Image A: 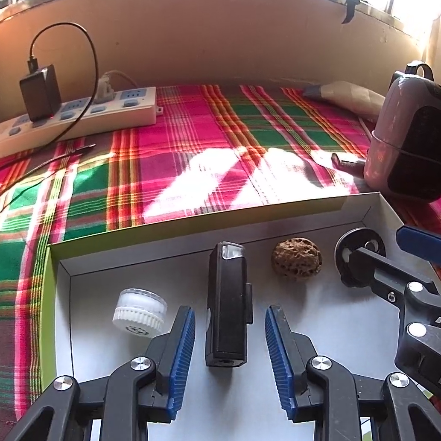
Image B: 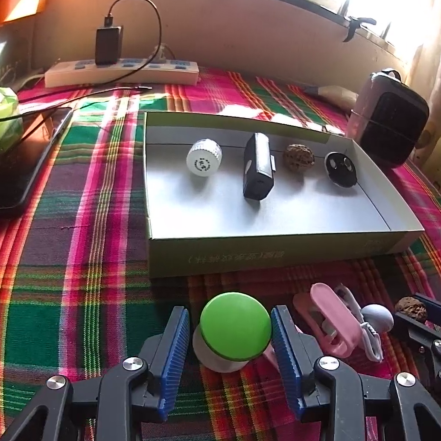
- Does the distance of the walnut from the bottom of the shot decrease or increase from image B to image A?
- Decrease.
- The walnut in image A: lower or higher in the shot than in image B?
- Lower.
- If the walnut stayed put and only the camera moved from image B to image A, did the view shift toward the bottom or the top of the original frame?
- The top.
